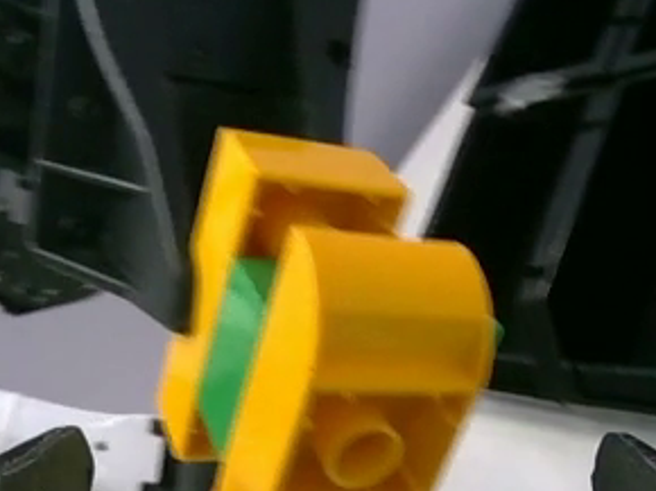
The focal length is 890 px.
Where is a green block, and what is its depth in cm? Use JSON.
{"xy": [249, 286], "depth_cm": 14.7}
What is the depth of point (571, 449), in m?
0.505
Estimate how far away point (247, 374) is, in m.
0.147
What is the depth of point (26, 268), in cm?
36.0
